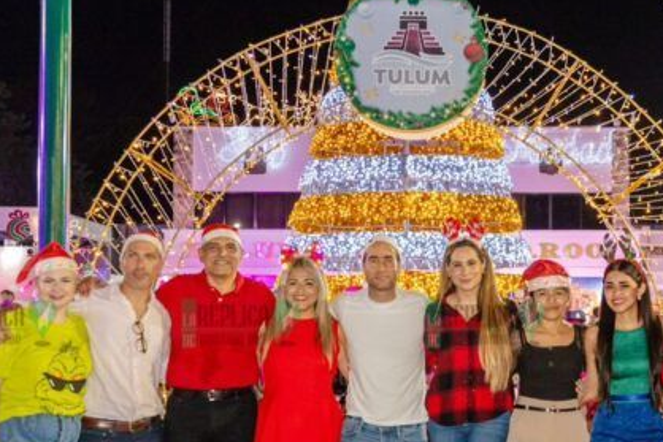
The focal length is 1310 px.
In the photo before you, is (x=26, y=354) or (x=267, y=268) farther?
(x=267, y=268)

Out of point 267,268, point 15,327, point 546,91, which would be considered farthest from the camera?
point 267,268

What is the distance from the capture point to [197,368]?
575 cm

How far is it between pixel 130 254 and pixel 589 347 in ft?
6.63

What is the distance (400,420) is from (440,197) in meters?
9.10

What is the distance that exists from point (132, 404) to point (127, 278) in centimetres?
55

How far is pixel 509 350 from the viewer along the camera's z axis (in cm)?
563

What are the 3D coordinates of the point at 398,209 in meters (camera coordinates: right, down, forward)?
(0.74, -0.12, 14.40)

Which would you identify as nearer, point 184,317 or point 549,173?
point 184,317

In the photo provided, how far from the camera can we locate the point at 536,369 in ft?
18.2

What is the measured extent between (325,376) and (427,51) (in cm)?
343

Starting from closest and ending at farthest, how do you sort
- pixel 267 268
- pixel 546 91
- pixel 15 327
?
1. pixel 15 327
2. pixel 546 91
3. pixel 267 268

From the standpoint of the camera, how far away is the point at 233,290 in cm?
586

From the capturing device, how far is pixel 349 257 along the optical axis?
47.9ft

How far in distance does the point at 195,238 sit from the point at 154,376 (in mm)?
3561

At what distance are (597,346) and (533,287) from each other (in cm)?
37

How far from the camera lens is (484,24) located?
9.00 m

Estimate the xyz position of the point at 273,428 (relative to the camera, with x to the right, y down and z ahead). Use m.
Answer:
(-0.26, 0.92, 5.79)

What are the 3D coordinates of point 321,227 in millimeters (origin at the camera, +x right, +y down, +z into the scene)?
(-110, 75, 14358)

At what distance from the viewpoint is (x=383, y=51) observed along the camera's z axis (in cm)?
868

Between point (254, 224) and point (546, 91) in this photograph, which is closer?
point (546, 91)

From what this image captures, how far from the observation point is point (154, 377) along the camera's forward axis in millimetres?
5752

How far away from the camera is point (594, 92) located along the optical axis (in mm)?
8596
